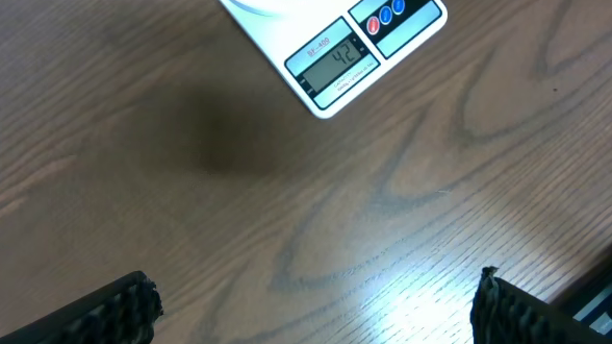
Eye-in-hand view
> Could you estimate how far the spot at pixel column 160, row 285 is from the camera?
309mm.
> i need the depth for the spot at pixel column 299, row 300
298mm.
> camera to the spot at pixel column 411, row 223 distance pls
297mm.
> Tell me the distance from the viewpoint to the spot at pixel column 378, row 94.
311mm.
